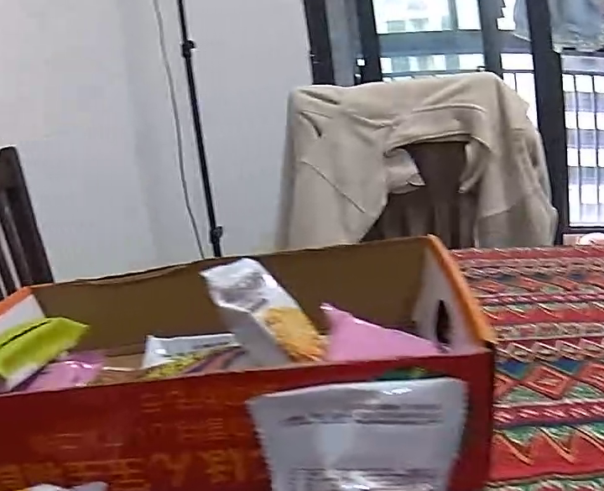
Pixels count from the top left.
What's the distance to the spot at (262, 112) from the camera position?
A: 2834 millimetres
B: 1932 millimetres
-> B: 1932 millimetres
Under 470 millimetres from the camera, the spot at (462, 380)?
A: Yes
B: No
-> A: Yes
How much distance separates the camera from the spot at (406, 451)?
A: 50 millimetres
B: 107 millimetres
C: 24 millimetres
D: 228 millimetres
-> D: 228 millimetres
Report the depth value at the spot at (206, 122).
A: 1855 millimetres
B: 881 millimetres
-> A: 1855 millimetres
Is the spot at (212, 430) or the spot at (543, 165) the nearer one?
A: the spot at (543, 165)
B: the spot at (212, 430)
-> B: the spot at (212, 430)
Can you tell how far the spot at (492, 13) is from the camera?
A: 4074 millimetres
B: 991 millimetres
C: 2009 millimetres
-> C: 2009 millimetres
